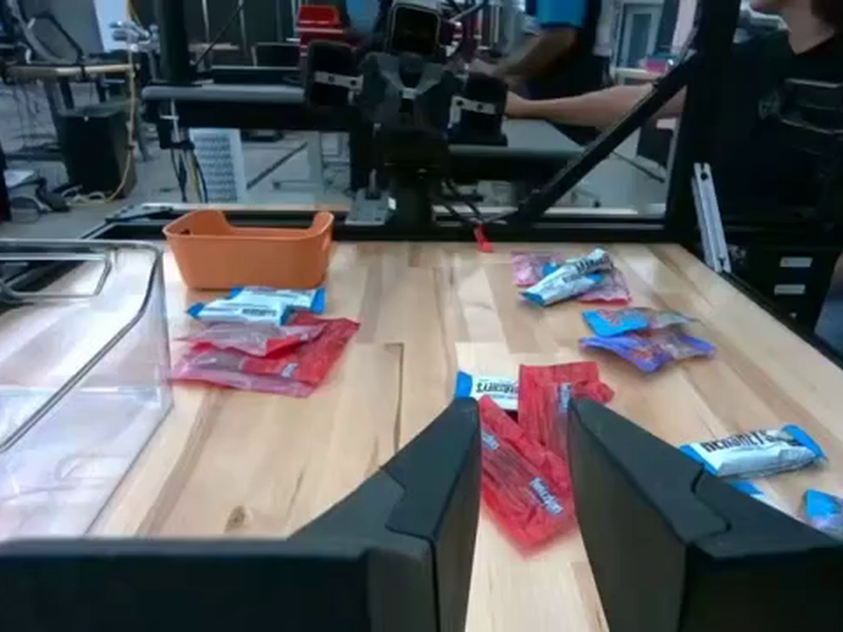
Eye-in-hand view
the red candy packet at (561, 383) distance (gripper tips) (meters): 0.275
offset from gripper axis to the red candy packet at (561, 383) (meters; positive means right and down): [0.047, 0.113]
